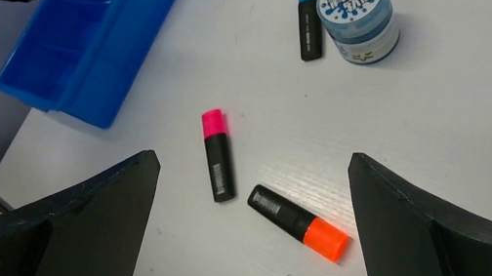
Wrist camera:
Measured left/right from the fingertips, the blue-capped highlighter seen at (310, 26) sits five centimetres right.
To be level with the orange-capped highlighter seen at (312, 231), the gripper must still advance five centimetres.
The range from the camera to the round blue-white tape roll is thirty-four centimetres.
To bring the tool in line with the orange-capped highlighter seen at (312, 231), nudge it right.
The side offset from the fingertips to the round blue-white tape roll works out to eight centimetres right.
